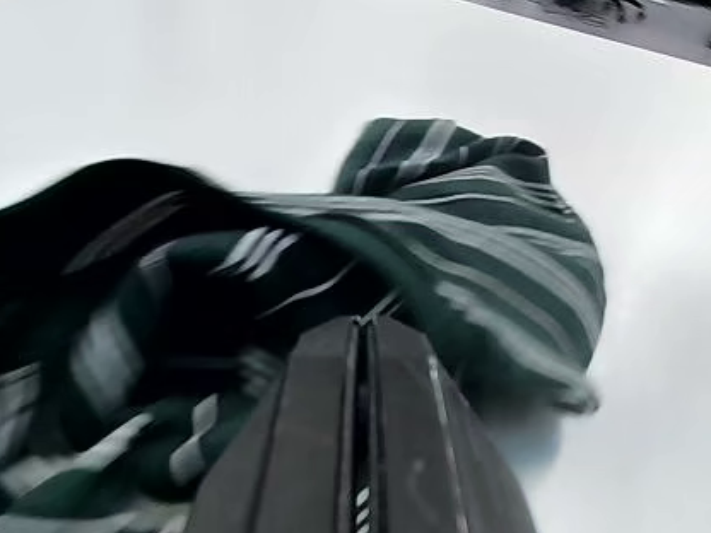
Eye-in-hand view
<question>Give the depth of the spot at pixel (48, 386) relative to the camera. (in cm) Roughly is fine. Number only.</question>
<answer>14</answer>
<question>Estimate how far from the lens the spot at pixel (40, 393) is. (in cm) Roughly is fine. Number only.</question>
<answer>14</answer>
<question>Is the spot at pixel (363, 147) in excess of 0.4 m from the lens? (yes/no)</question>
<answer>no</answer>
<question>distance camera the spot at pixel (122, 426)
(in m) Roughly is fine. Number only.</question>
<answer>0.14</answer>
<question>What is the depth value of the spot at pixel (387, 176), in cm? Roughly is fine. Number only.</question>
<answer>26</answer>
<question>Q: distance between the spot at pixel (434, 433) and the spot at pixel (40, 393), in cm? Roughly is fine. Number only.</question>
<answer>12</answer>
